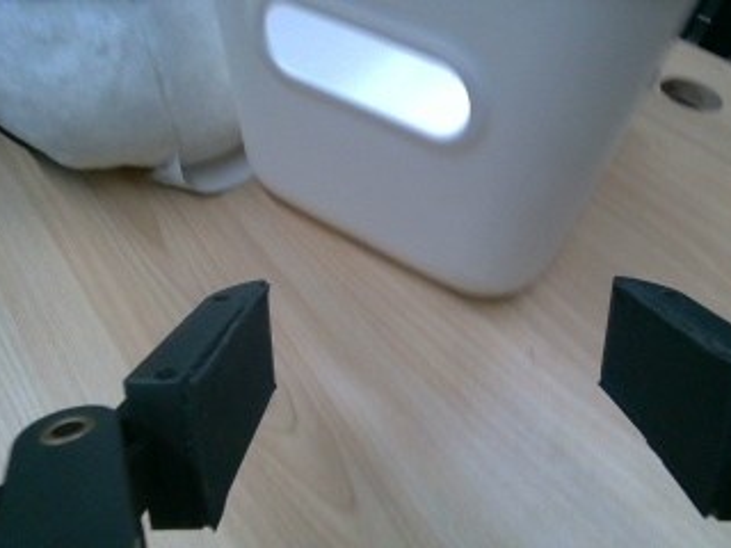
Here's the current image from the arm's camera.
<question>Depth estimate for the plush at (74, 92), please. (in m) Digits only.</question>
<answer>0.226</answer>
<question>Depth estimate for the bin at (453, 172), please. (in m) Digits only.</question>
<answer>0.187</answer>
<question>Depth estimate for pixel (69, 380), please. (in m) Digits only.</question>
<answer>0.205</answer>
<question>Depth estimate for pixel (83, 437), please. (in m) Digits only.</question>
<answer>0.064</answer>
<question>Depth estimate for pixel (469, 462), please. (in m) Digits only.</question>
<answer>0.190</answer>
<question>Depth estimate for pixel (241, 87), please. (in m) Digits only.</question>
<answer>0.231</answer>
